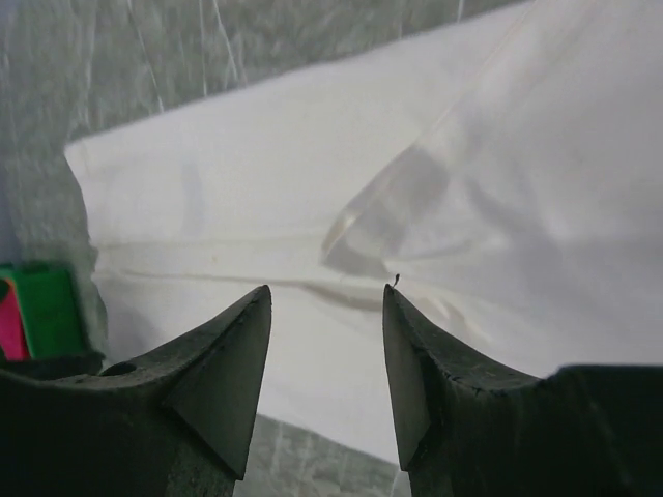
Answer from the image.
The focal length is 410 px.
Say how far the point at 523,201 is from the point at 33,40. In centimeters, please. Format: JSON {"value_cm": 56.7}
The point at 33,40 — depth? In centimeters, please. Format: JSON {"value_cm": 47.0}
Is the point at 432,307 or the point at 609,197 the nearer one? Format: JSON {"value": "point at 609,197"}
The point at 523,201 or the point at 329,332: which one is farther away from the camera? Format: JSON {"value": "point at 329,332"}
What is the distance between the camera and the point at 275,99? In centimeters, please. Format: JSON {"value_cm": 27.3}
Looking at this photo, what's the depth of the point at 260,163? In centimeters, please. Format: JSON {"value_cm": 29.2}
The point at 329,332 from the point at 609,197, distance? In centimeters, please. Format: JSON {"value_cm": 18.2}
